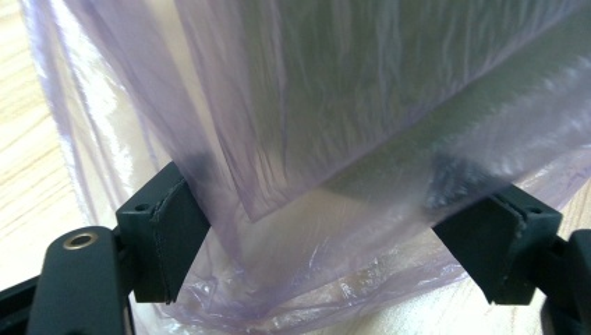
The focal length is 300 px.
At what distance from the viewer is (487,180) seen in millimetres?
85

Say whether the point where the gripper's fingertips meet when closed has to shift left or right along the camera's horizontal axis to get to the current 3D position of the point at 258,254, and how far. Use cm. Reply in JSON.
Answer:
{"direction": "left", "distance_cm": 2.3}

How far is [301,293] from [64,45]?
7.22 inches

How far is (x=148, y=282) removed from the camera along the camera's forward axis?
70 millimetres

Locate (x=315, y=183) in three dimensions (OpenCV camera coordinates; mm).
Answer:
(8, 6, 124)

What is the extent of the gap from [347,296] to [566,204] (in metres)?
0.107

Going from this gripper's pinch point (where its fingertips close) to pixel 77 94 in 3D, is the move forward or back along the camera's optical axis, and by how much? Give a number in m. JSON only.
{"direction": "forward", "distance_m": 0.046}

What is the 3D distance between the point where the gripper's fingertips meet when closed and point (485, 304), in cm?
7.7

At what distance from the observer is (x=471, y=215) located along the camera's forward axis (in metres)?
0.081

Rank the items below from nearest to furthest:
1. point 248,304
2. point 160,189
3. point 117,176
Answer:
point 160,189, point 248,304, point 117,176

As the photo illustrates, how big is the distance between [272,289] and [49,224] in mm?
101

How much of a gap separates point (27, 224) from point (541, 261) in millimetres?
178

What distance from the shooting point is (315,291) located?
100 millimetres

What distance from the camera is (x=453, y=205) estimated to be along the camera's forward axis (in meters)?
0.089

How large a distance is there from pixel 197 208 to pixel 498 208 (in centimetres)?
8.0

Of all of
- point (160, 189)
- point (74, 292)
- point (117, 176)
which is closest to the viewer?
point (74, 292)

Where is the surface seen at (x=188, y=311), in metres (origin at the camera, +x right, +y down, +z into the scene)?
(-0.034, 0.045, 0.095)

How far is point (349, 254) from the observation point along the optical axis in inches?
4.16

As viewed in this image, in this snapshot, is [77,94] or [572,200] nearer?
[572,200]

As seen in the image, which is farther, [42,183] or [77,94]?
[77,94]

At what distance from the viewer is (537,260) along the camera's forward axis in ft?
0.224

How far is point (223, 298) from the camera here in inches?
3.87

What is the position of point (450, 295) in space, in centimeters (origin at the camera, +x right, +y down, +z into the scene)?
(6.0, 4.9, 11.6)

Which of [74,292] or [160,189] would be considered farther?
[160,189]

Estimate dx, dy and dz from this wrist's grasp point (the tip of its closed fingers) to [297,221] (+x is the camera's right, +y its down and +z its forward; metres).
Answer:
(-0.009, 0.013, 0.004)

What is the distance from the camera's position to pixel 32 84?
171mm

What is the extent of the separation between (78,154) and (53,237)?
38 mm
